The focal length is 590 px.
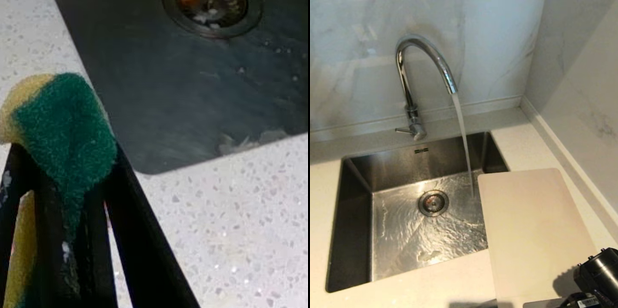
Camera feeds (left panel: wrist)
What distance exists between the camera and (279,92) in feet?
2.307

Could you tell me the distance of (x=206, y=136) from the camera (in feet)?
2.151

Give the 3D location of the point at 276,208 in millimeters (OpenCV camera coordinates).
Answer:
(67, 32, 363)

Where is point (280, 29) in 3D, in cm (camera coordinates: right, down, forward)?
(14.1, -14.6, 74.8)

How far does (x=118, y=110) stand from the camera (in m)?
0.649

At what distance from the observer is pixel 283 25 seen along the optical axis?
752 millimetres

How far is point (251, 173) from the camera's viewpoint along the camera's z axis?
0.372 meters

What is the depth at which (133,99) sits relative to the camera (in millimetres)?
659

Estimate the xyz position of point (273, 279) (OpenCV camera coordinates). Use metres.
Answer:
(0.062, 0.068, 0.342)

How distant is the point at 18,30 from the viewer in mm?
391

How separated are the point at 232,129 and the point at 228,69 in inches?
3.14

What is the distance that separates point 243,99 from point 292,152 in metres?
0.312

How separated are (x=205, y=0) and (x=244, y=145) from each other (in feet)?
0.660

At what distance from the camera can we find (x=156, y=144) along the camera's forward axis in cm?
63.8

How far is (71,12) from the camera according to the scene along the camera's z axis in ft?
2.301
